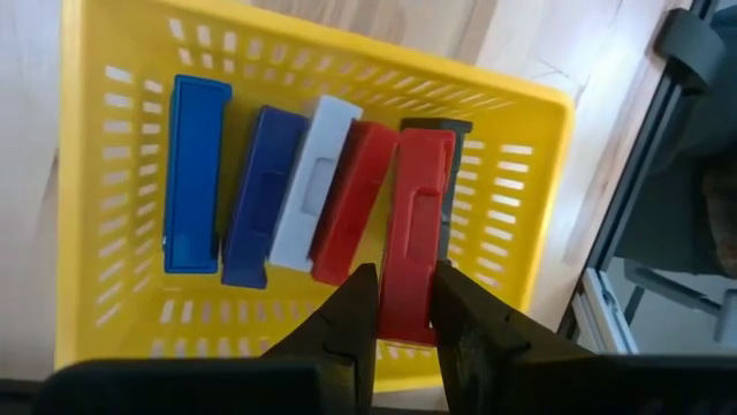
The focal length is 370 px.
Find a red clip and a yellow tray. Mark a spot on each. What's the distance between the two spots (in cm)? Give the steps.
Red clip: pixel (426, 148), depth: about 9.7 cm
Yellow tray: pixel (136, 311), depth: about 13.3 cm
Difference across the image: about 11.2 cm
Depth difference = 13.3 - 9.7 = 3.6 cm
Distance = sqrt(difference across the image^2 + depth difference^2) = sqrt(11.2^2 + 3.6^2) = 11.8 cm
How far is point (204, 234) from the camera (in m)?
0.121
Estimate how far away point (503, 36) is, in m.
0.183
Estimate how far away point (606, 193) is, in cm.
23.1
